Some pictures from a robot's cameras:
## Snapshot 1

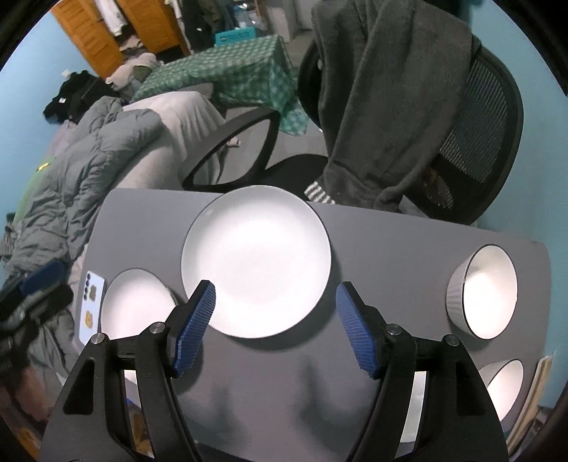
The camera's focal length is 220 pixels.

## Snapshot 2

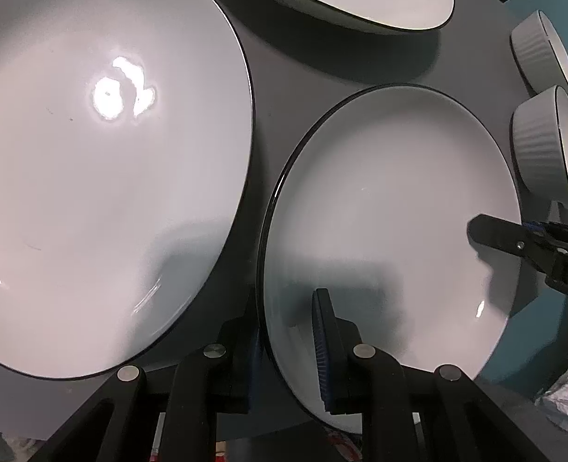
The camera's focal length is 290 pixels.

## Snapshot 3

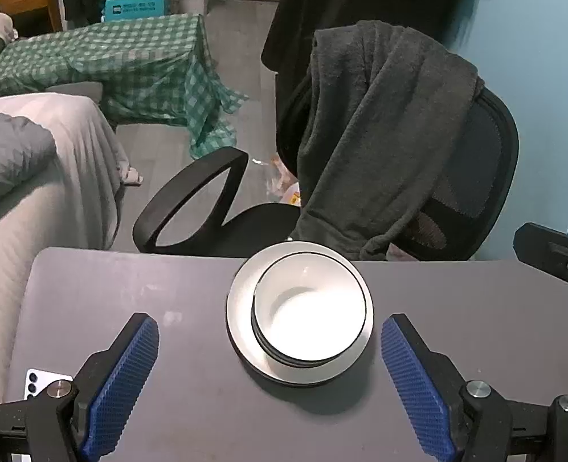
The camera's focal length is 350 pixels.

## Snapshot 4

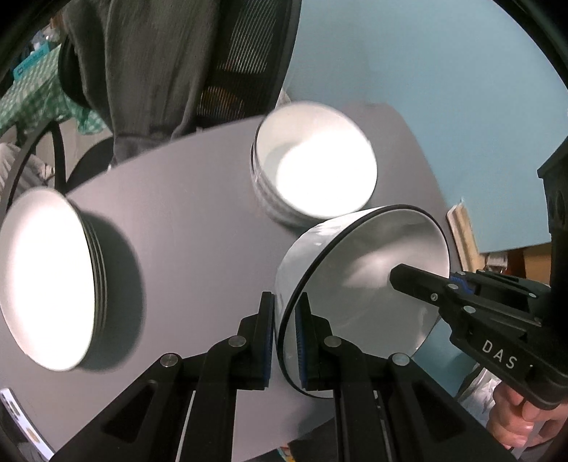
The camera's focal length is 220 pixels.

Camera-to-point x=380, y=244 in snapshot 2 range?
Approximately 14.1 cm

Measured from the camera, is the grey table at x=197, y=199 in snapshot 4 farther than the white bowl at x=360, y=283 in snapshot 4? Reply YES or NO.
YES

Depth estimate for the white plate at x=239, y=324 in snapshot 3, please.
Approximately 37.3 cm

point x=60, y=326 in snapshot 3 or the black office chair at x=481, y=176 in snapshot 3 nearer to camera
Point x=60, y=326 in snapshot 3

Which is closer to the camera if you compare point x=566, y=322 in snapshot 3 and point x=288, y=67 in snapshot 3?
Point x=566, y=322 in snapshot 3

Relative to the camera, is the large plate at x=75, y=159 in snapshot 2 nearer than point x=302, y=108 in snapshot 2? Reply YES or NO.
YES

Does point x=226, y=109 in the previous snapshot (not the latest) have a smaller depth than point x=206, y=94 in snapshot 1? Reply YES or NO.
NO

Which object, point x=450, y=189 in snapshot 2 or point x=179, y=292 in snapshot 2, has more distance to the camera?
Point x=450, y=189 in snapshot 2

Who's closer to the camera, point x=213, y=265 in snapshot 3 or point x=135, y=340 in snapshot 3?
Point x=135, y=340 in snapshot 3

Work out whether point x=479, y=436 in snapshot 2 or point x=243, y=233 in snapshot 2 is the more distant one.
Point x=243, y=233 in snapshot 2

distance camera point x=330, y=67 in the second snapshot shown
Approximately 13.3 cm

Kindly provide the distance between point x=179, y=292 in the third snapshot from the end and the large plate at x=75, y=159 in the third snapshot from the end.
Approximately 7.4 cm

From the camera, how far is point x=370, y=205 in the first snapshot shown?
Approximately 45.0 cm

